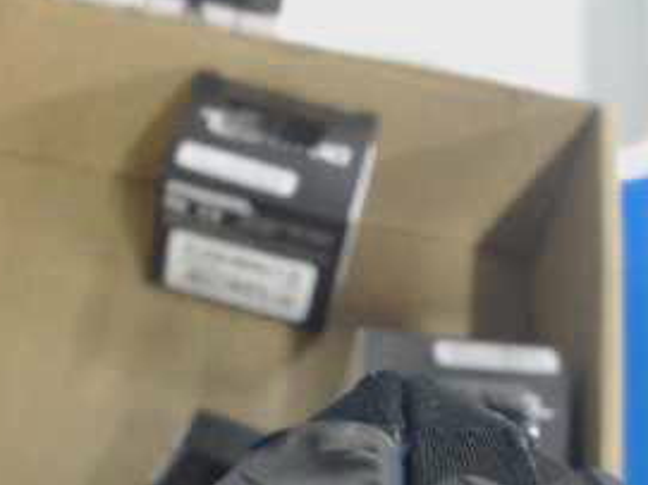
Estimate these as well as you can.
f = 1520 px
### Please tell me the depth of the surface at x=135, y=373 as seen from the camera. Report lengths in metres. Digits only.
0.422

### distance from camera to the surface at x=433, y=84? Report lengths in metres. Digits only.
0.436

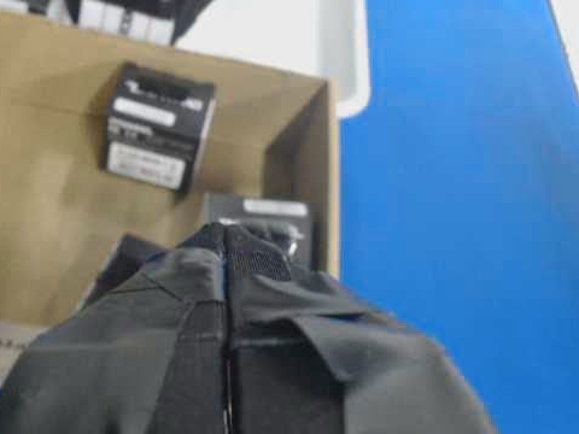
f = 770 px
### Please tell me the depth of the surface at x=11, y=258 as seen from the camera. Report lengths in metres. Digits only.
0.382

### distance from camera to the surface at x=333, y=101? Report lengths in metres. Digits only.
0.425

